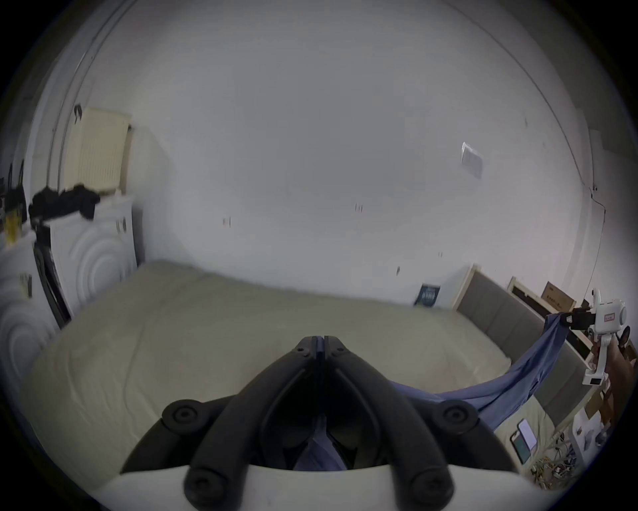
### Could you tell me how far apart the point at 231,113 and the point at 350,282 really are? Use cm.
approximately 111.4 centimeters

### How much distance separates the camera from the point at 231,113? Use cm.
approximately 70.3 centimeters

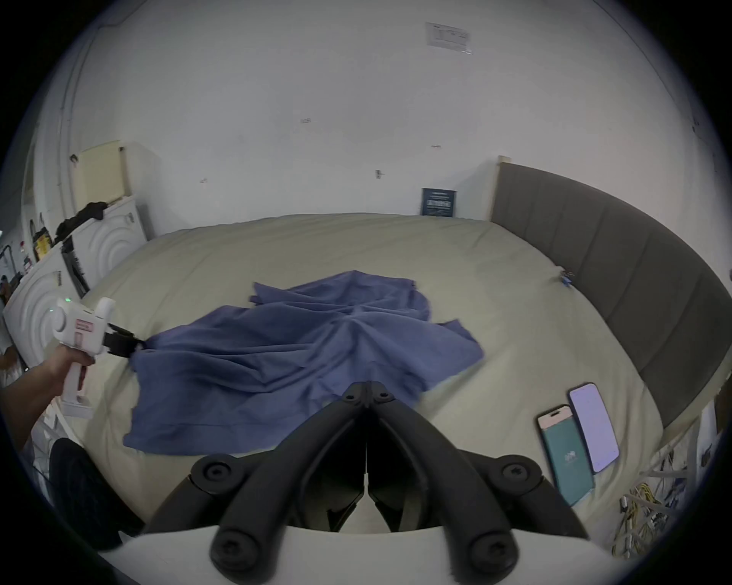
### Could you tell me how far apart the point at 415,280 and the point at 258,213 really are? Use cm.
approximately 97.1 centimeters

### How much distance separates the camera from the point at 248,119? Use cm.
approximately 72.8 centimeters

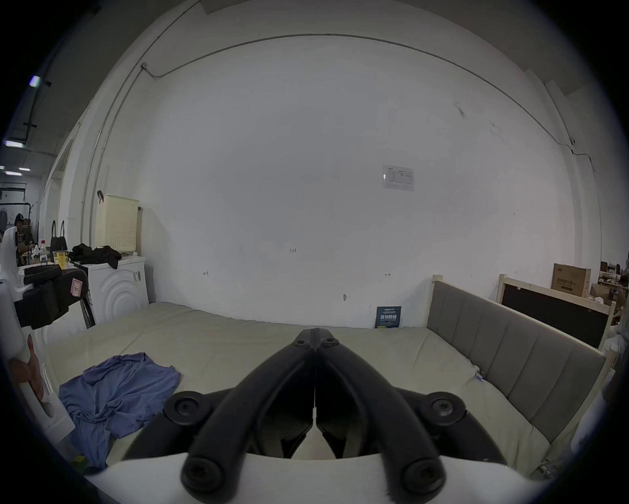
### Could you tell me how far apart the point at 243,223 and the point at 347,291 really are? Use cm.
approximately 80.1 centimeters

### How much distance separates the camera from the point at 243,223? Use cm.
approximately 115.2 centimeters

